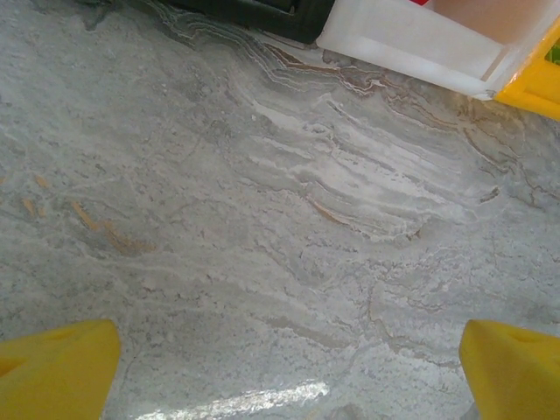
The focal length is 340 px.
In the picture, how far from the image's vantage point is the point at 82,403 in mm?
79

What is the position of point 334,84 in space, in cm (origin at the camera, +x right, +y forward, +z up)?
(2.7, 18.5, 6.8)

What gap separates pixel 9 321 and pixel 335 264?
5.16 inches

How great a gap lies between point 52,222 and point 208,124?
0.071m

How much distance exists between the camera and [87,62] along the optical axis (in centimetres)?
13.1

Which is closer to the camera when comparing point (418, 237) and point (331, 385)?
point (331, 385)

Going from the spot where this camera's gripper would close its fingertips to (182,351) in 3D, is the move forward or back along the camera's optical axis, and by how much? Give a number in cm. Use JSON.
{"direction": "forward", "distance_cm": 4.2}

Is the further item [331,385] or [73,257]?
[331,385]

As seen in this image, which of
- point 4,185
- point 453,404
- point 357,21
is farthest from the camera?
point 453,404

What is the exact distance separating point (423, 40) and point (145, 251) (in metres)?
0.157

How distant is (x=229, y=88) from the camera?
156 millimetres

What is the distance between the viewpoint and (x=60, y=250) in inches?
4.73

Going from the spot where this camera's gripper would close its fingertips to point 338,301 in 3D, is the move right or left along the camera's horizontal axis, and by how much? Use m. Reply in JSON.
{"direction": "right", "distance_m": 0.025}

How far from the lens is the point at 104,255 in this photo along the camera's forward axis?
0.126 meters

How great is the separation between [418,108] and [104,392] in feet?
0.696

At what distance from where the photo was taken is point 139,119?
137 millimetres

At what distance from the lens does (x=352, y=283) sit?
175 mm

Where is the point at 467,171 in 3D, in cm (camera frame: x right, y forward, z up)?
(12.3, 22.8, 2.6)

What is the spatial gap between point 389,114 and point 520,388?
16.1cm

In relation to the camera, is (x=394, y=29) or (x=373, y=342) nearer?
(x=394, y=29)

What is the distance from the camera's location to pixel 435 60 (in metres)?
0.171

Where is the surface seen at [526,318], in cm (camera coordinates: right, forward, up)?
(17.1, 24.0, -7.6)

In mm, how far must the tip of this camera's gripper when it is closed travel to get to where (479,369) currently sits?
48

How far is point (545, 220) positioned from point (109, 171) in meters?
0.303

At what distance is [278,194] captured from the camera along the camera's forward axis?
0.162 metres

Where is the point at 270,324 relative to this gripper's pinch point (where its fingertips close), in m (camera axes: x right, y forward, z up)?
(-0.007, 0.060, -0.016)

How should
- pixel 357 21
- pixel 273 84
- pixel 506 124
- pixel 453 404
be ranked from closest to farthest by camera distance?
pixel 357 21 < pixel 273 84 < pixel 453 404 < pixel 506 124
